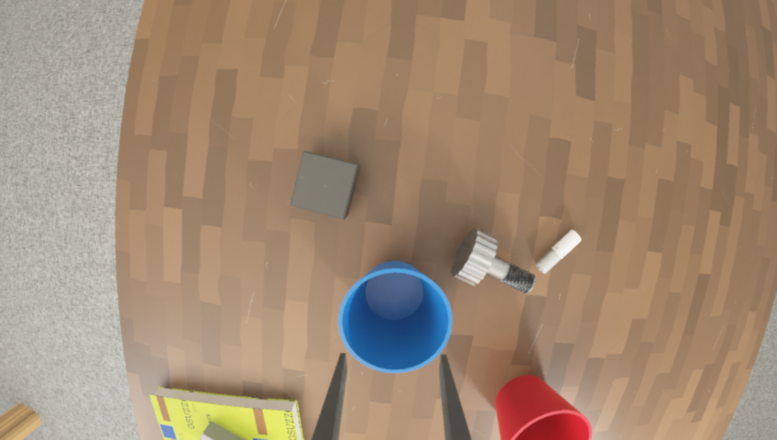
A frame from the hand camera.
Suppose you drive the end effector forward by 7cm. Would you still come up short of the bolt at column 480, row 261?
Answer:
yes
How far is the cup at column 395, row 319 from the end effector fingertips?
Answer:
roughly 22.0cm
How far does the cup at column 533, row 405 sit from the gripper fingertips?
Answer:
23.4cm.
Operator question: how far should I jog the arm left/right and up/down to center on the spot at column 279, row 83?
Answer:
You'd go 11.0cm left and 8.5cm up.
